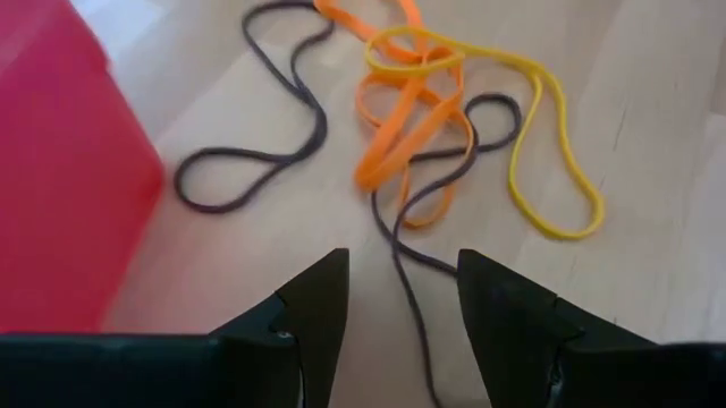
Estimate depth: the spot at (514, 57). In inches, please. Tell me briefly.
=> From where the picture was taken, the spot at (514, 57) is about 6.4 inches away.
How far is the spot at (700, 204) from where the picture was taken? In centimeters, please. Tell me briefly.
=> Measured from the camera, the spot at (700, 204) is 13.3 centimeters away.
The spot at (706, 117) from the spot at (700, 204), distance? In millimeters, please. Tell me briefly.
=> From the spot at (706, 117) to the spot at (700, 204) it is 46 millimeters.
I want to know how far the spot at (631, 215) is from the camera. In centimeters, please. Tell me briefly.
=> The camera is separated from the spot at (631, 215) by 13.1 centimeters.
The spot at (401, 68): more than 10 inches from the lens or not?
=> No
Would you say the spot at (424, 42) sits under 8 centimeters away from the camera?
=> No
